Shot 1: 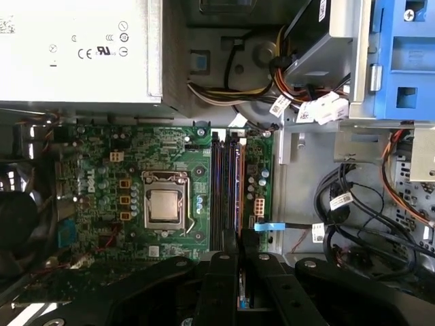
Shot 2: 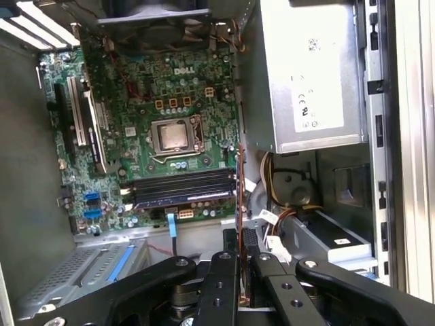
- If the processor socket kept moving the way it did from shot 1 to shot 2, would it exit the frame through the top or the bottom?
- the top
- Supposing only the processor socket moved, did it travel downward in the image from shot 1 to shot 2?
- no
